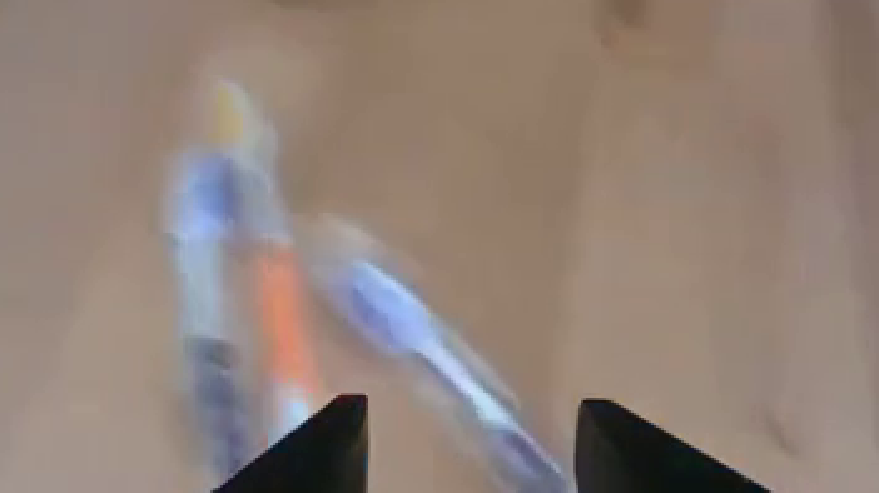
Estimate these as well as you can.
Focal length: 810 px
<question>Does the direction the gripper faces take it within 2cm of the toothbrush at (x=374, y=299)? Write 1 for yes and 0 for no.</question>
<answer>0</answer>
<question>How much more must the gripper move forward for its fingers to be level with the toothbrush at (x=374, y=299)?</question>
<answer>13.5cm</answer>
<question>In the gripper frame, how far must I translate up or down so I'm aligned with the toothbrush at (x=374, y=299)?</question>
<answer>3.1cm down</answer>
